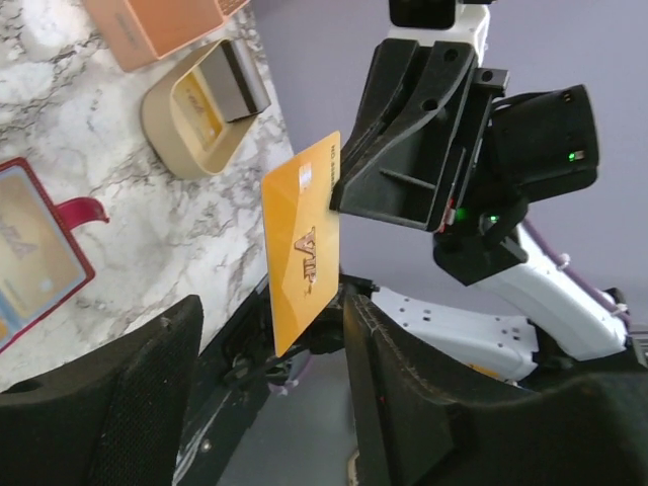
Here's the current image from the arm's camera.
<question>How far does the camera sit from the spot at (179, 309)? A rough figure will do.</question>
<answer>12 cm, roughly.</answer>
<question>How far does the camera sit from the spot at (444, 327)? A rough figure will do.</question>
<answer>51 cm, roughly.</answer>
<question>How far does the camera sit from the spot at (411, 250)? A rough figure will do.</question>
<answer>83 cm, roughly.</answer>
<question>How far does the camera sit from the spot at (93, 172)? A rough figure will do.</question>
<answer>36 cm, roughly.</answer>
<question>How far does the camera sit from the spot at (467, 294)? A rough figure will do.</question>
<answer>83 cm, roughly.</answer>
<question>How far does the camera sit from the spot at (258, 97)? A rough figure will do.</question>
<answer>53 cm, roughly.</answer>
